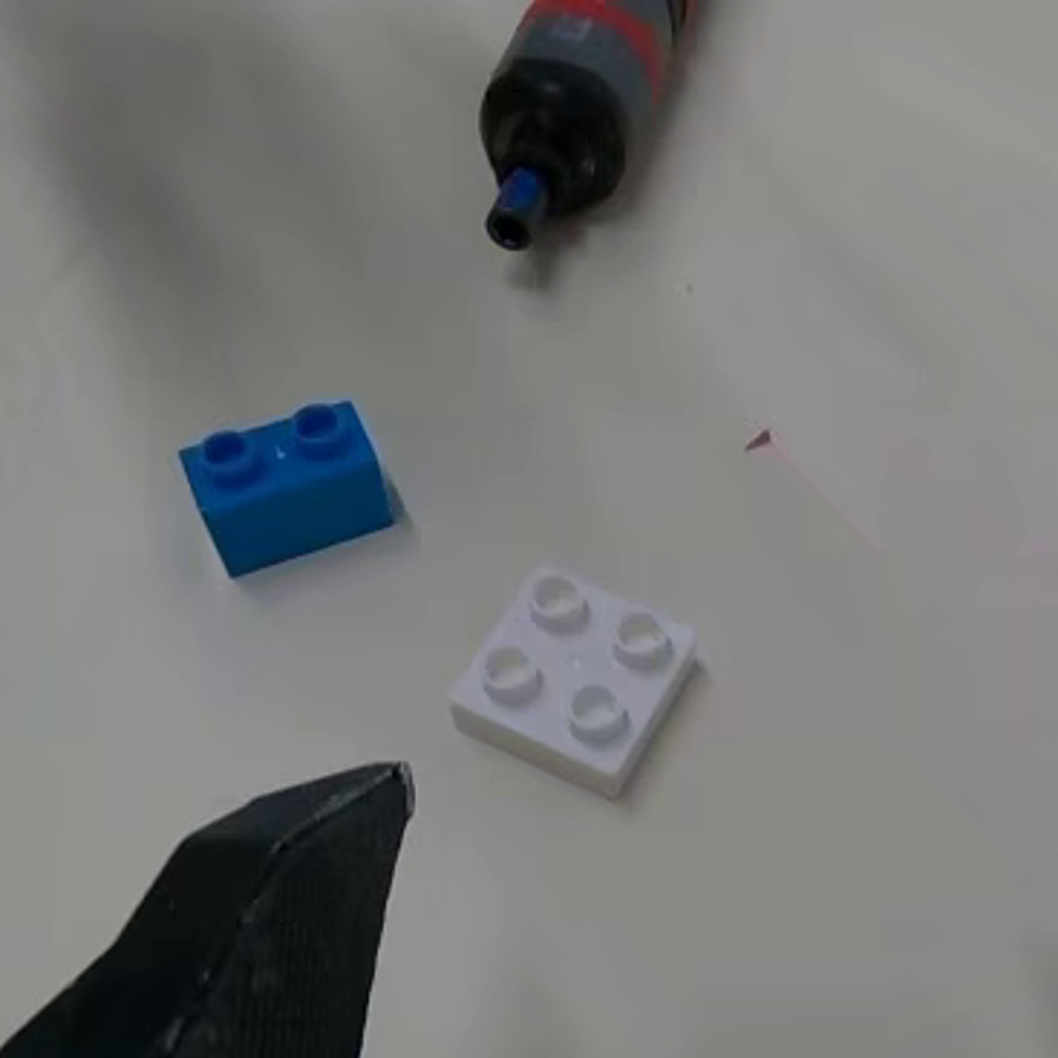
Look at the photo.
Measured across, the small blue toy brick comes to 1.2 in.
